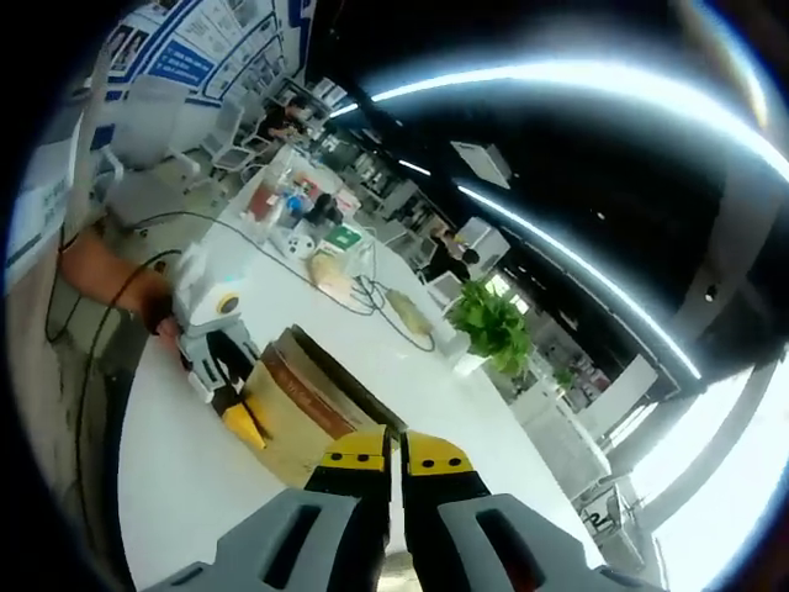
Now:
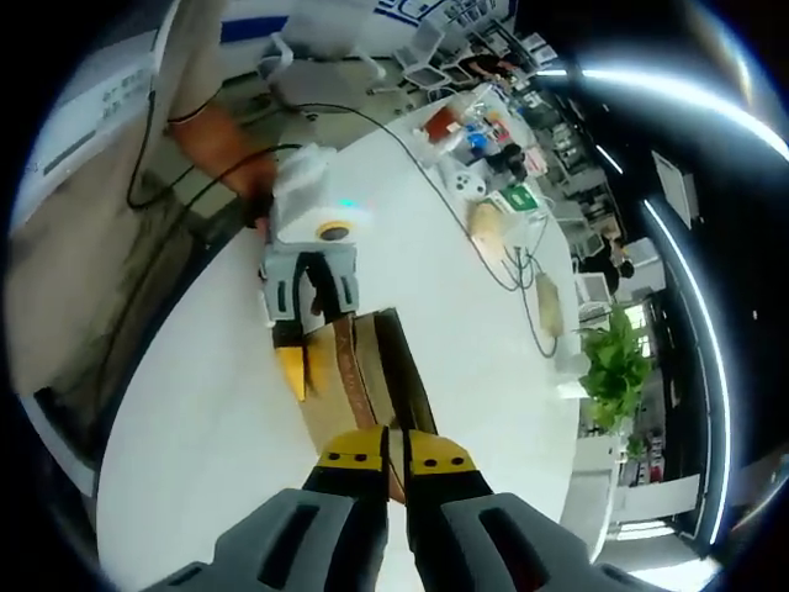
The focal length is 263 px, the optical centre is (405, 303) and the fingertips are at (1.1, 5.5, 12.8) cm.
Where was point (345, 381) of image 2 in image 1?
[298, 401]
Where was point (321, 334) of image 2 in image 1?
[252, 382]
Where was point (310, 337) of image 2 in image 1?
[244, 392]
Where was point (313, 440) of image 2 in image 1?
[283, 481]
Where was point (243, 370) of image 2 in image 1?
[200, 449]
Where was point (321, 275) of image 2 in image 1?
[227, 349]
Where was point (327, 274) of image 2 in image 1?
[232, 345]
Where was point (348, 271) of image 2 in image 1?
[245, 338]
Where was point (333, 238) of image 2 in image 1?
[229, 310]
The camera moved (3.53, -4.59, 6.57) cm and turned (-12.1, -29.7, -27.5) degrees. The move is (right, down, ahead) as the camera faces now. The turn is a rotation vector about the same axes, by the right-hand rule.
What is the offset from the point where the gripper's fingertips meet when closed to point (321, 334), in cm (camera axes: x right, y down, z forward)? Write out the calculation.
In image 1: (252, 382)
Lens distortion: too large to triangulate
Depth ≈ 17.9 cm
Right of the camera ≈ -6.0 cm
Down from the camera ≈ 2.2 cm
Offset = (right, down, depth) - fingertips = (-6.0, 2.2, 17.9) - (1.1, 5.5, 12.8) = (-7.1, -3.3, 5.1) cm
If I closed now, would that point be between the fingertips? no
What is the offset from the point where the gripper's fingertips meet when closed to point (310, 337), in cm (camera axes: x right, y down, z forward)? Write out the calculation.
In image 1: (244, 392)
Lens distortion: too large to triangulate
Depth ≈ 19.9 cm
Right of the camera ≈ -7.7 cm
Down from the camera ≈ 2.7 cm
Offset = (right, down, depth) - fingertips = (-7.7, 2.7, 19.9) - (1.1, 5.5, 12.8) = (-8.8, -2.8, 7.1) cm
If I closed now, would that point be between the fingertips? no
